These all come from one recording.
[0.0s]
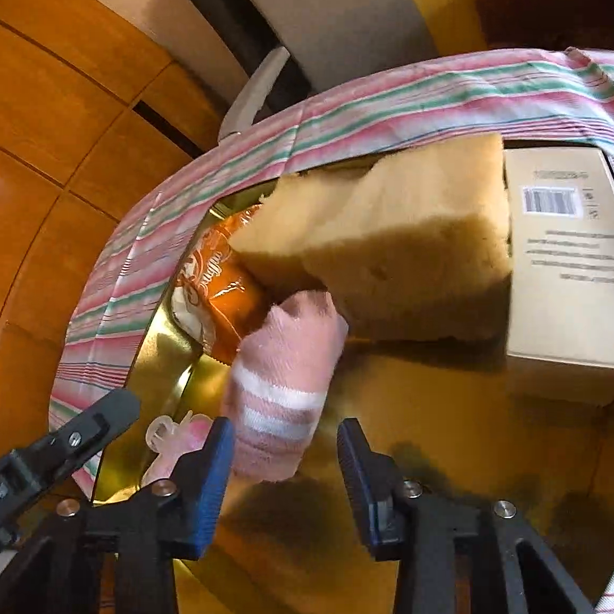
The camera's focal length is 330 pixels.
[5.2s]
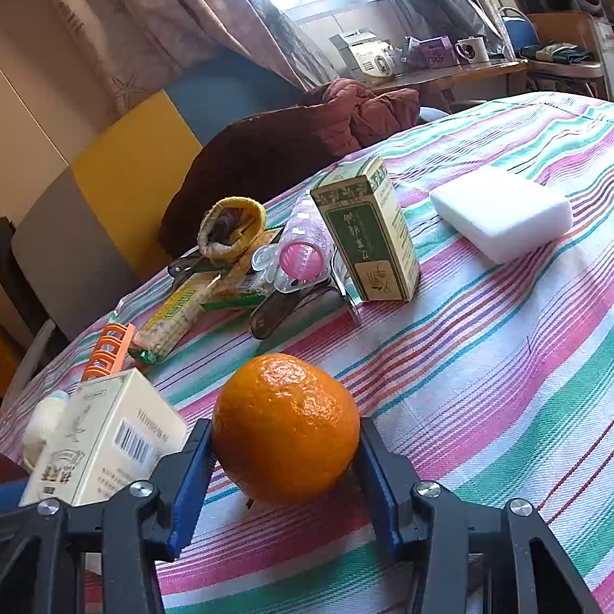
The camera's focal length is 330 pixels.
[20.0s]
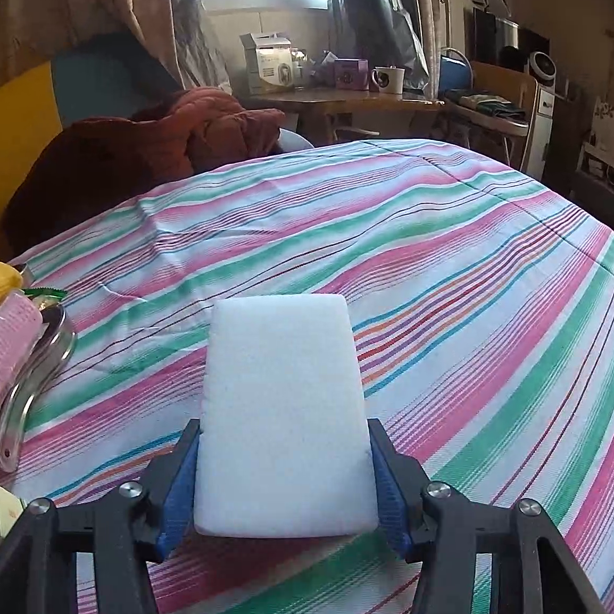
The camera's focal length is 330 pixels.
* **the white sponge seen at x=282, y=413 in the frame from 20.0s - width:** 6 centimetres
